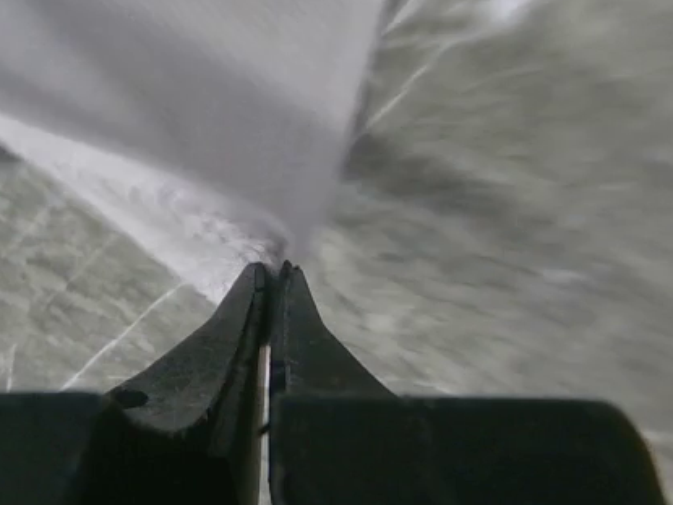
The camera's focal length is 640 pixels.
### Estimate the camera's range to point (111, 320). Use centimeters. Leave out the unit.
33.8

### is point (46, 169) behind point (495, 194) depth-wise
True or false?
true

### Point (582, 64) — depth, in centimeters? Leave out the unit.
22.0

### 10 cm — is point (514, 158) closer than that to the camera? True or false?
false

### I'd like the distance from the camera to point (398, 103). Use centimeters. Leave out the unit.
24.4

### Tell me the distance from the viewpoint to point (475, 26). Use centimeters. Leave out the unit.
22.5

